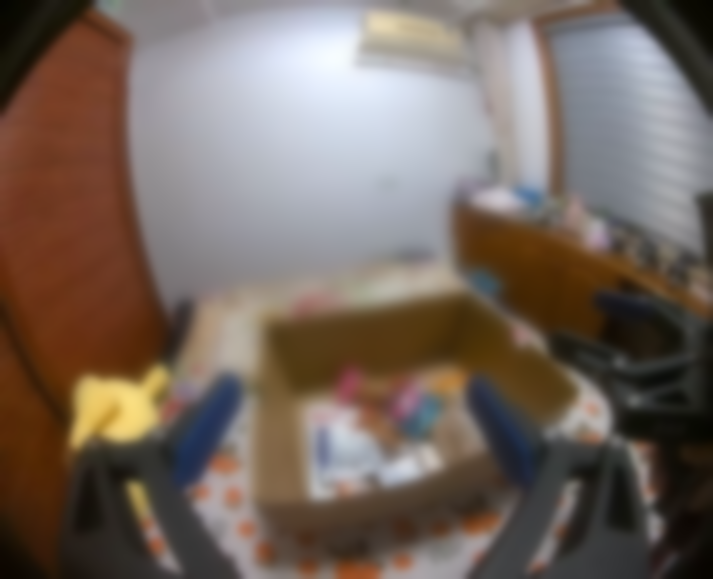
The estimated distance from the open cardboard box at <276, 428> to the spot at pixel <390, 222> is 2.05m.
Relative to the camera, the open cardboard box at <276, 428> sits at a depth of 0.25m.
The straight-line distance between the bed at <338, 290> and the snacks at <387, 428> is 1.05m.
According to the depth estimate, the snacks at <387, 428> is 0.28m from the camera.
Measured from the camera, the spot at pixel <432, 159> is 1.96m away.
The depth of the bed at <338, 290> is 1.31m.
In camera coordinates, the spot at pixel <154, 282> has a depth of 0.98m.
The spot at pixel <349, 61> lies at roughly 1.47m from the camera.
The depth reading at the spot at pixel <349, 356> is 0.39m.
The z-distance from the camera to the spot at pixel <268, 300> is 1.24m.
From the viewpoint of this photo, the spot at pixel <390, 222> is 2.13m away.
